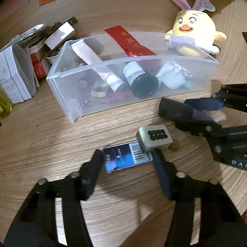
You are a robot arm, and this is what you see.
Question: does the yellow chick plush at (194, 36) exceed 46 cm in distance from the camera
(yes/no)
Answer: No

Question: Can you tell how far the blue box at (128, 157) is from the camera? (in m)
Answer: Its depth is about 0.120 m.

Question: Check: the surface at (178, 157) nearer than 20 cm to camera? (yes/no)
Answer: Yes

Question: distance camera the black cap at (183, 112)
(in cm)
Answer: Estimated at 13.5 cm.

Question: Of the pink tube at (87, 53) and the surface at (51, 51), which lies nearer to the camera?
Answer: The pink tube at (87, 53) is in front.

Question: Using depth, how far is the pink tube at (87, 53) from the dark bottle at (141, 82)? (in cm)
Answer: ~11.8 cm

